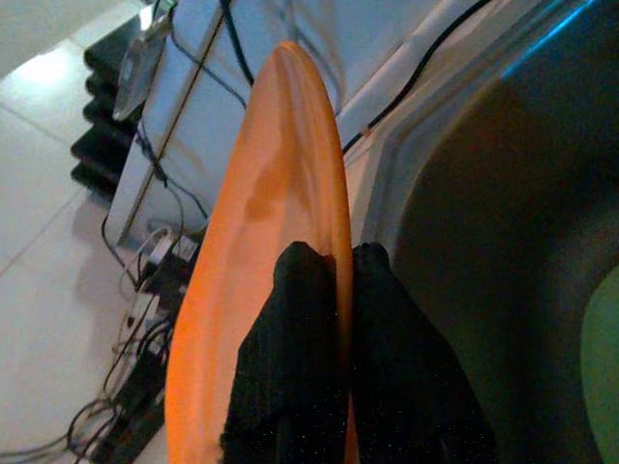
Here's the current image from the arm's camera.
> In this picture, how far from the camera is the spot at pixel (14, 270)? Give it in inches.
27.6
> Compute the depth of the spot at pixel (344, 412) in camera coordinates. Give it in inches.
2.7
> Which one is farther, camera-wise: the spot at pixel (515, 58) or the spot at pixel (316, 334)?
spot at pixel (515, 58)
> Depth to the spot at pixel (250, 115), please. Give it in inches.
7.7
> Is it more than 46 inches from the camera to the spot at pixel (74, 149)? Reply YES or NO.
NO
